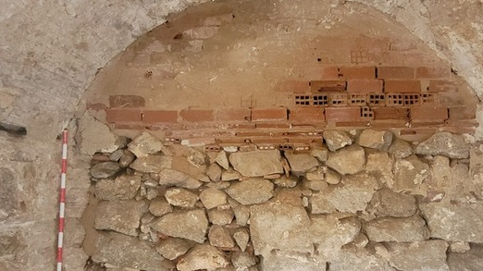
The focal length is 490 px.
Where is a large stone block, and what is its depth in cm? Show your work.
Location: (129, 253)
Endpoints: (96, 244), (173, 266)
Apparent size = √((173 - 96)² + (266 - 244)²) = 80 px
True size ≈ 52.8 cm
Depth = focal length × true size / apparent size = 490 × 52.8 / 80 = 323.4 cm
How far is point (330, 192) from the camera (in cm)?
322.1
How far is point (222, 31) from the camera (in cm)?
326.8
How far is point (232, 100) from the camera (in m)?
3.273
